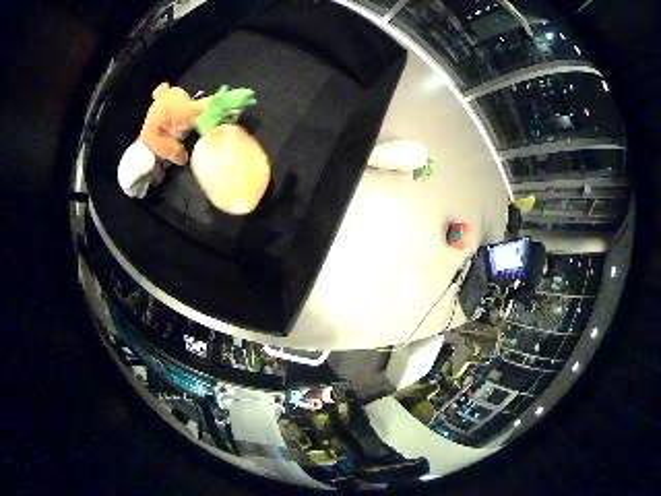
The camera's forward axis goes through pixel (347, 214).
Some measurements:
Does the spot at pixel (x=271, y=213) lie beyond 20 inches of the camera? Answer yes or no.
No.
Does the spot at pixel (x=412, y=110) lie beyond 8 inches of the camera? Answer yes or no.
Yes.
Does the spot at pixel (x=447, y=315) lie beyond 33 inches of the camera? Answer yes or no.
No.
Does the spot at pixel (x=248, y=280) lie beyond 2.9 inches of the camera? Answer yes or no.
Yes.
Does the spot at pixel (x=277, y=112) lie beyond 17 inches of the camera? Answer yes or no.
No.
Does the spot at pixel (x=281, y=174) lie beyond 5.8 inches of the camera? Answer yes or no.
Yes.
